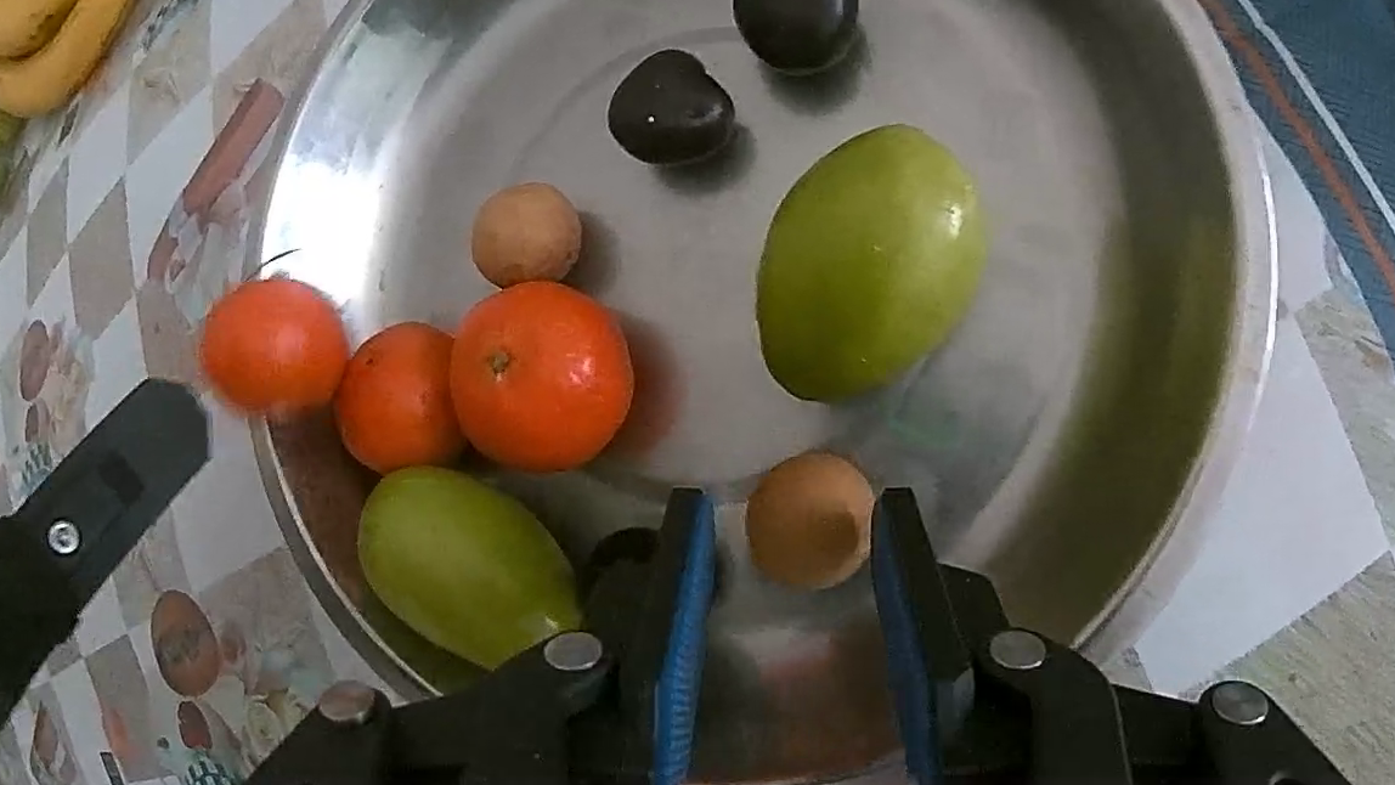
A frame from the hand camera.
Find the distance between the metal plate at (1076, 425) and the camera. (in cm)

About 14.2 centimetres

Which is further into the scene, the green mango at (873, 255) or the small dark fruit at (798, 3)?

The small dark fruit

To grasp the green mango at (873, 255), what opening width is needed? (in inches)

About 1.9 inches

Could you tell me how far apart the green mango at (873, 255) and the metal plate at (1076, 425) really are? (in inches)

About 2.3 inches

